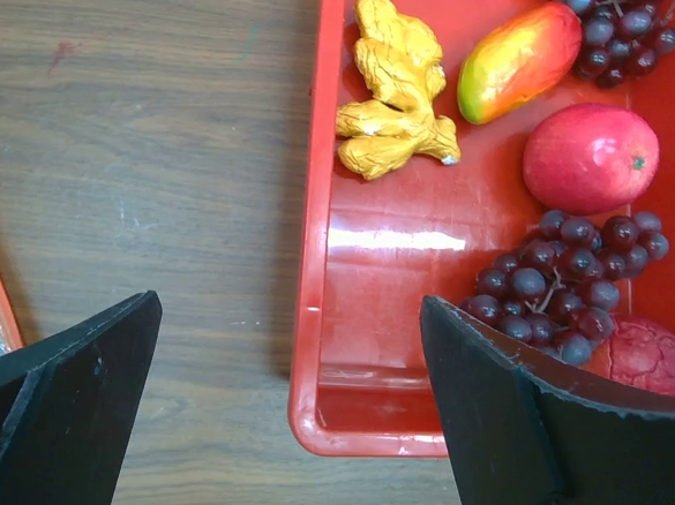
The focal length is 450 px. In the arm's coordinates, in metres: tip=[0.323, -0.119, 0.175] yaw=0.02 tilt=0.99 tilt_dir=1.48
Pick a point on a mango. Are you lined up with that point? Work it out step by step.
Mango: pixel (530, 52)
Spot straight below the gripper: (260, 300)
Error right in the image ≈ 0.174 m
Error up in the image ≈ 0.165 m
Image right, in the arm's axes = (cos(yaw), sin(yaw)) = (cos(0.02), sin(0.02)) = (1.000, 0.020)
Image up, in the arm's axes = (-sin(yaw), cos(yaw)) = (-0.020, 1.000)
Move = error right × image right + error up × image up = 0.174 × (1.000, 0.020) + 0.165 × (-0.020, 1.000) = (0.171, 0.168) m
New position = tip + move = (0.323, -0.119) + (0.171, 0.168) = (0.494, 0.049) m
Distance to move = √(0.171² + 0.168²) = 0.240 m
Lined up (within 0.02 m)? 0.240 ≥ 0.02, so no
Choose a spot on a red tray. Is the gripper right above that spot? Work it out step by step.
Red tray: pixel (402, 236)
Spot straight below the gripper: (260, 300)
Error right in the image ≈ 0.100 m
Error up in the image ≈ 0.045 m
Image right, in the arm's axes = (cos(yaw), sin(yaw)) = (cos(0.02), sin(0.02)) = (1.000, 0.020)
Image up, in the arm's axes = (-sin(yaw), cos(yaw)) = (-0.020, 1.000)
Move = error right × image right + error up × image up = 0.100 × (1.000, 0.020) + 0.045 × (-0.020, 1.000) = (0.099, 0.047) m
New position = tip + move = (0.323, -0.119) + (0.099, 0.047) = (0.422, -0.072) m
Distance to move = √(0.099² + 0.047²) = 0.110 m
Lined up (within 0.02 m)? 0.110 ≥ 0.02, so no
